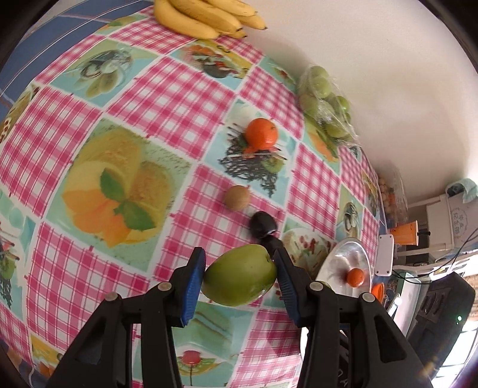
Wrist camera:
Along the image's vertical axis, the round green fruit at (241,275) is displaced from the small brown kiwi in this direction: down.
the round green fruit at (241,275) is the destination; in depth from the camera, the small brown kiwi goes closer
